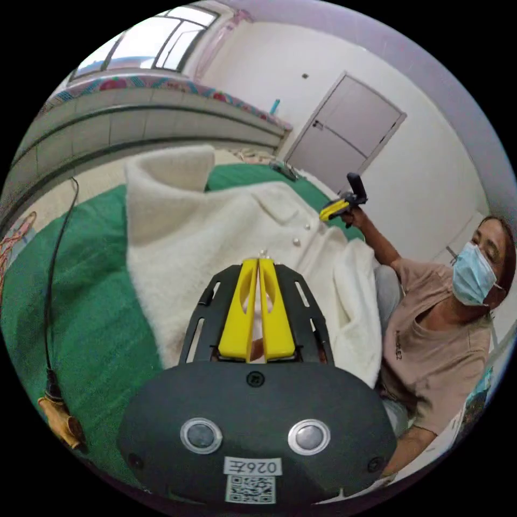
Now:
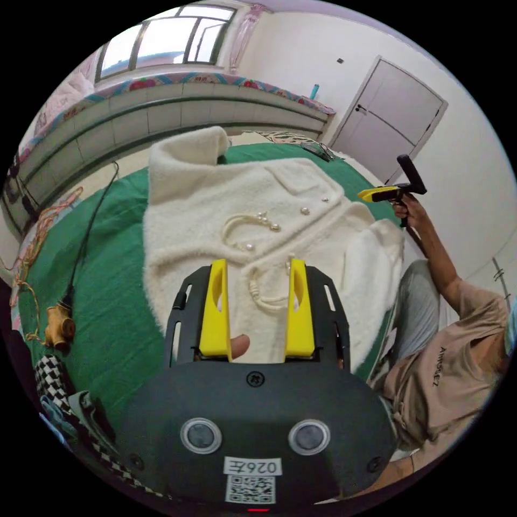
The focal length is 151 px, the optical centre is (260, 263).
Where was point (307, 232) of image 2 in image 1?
[303, 265]
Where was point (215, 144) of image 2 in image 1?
[207, 167]
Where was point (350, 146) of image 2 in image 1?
[306, 162]
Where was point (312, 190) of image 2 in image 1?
[294, 218]
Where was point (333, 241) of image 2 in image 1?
[323, 269]
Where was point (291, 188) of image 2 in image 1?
[279, 218]
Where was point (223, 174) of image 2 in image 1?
[215, 204]
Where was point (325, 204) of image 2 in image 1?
[309, 232]
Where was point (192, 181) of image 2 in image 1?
[182, 213]
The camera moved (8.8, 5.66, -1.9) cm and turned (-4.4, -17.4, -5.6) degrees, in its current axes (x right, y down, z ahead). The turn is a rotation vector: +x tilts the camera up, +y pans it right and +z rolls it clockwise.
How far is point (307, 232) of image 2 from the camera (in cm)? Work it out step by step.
Match in image 1: (303, 265)
Lens distortion: small
With the camera's turn undone = (303, 265) rotated by (4.4, 17.4, 5.6) degrees = (359, 260)
Disparity in x = 359 − 307 = 52 px
Pixels from centre = 359 − 260 = 99 px
Depth = (focal length × move right − pixels from centre × move ahead) ÷ disparity = (151 × 8.8 − 99 × (-1.9)) ÷ 52 = (1328.8 − (-188.1)) ÷ 52 = 1516.9 ÷ 52 = 29.2 cm
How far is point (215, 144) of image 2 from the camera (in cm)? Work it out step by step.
Match in image 1: (207, 167)
Lens distortion: too large to triangulate
Depth by eye ≈ 25.6 cm
